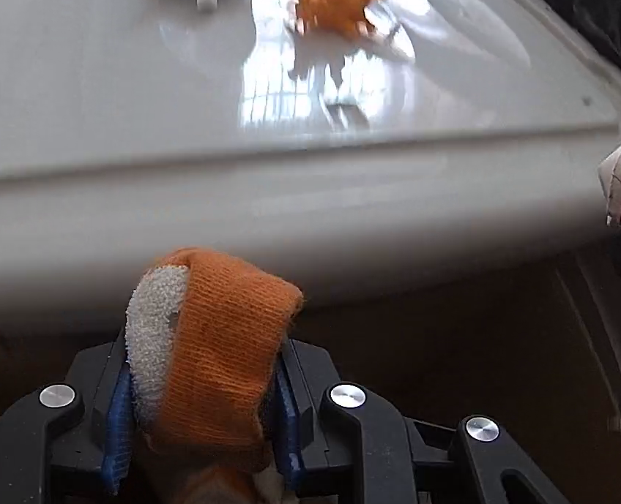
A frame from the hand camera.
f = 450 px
### I want to know how far pixel <460, 362> is from the camera.
15.1 in

### What's the camera's distance to pixel <403, 448>?
2.8 in

### depth of pixel <346, 435>
3.0 in

